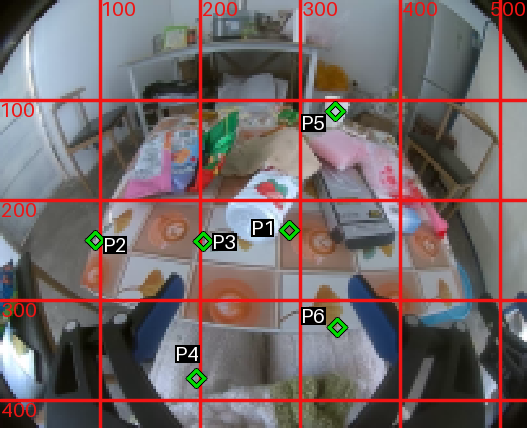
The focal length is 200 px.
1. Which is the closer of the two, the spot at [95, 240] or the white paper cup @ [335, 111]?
the spot at [95, 240]
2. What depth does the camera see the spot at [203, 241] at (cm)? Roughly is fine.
about 25 cm
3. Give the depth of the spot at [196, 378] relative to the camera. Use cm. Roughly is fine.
about 19 cm
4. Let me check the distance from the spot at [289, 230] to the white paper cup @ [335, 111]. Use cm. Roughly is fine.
about 40 cm
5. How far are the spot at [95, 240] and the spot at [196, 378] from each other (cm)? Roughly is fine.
about 25 cm
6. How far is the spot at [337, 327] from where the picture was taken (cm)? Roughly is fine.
about 18 cm
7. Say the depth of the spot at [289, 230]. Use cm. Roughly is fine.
about 27 cm
